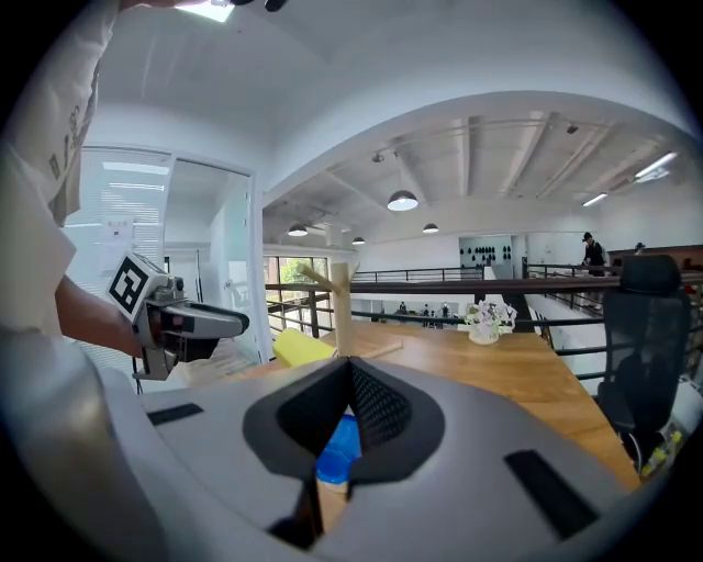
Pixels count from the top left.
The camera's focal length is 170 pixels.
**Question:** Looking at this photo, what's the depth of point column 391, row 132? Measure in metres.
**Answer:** 1.06m

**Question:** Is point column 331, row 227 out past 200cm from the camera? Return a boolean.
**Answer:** true

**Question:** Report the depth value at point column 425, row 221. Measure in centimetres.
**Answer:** 654cm

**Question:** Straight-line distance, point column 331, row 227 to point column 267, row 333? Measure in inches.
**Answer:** 169in

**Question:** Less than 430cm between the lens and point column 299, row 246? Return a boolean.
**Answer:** false

